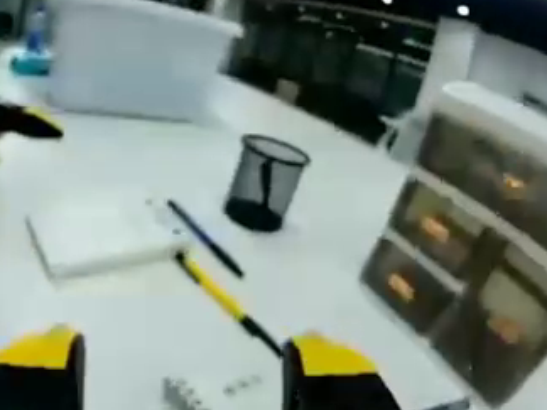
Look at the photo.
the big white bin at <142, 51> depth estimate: 61 centimeters
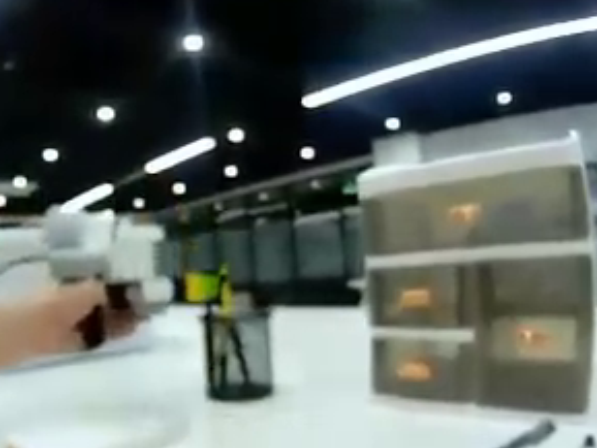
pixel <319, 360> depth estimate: 65 centimeters
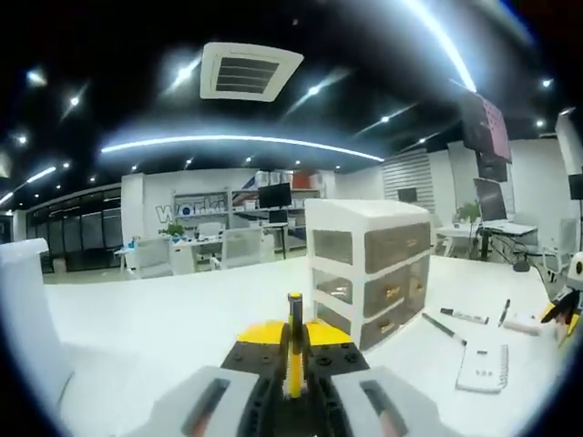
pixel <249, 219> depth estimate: 495 centimeters
